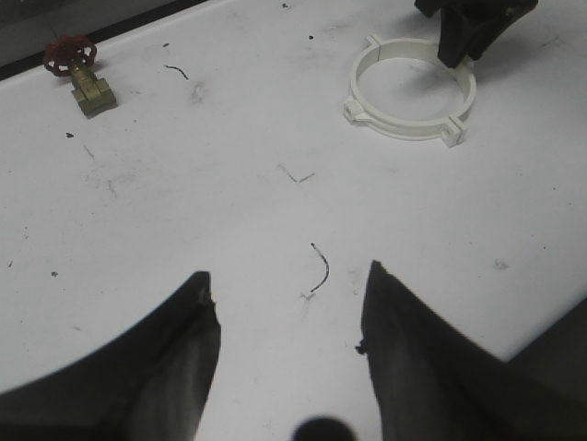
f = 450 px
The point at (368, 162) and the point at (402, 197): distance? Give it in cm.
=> 4.6 cm
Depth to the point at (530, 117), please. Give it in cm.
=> 43.5 cm
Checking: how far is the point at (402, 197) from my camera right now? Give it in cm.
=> 39.1 cm
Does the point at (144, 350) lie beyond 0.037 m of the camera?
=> yes
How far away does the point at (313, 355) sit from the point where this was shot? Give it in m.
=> 0.327 m
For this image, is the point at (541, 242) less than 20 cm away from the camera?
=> no
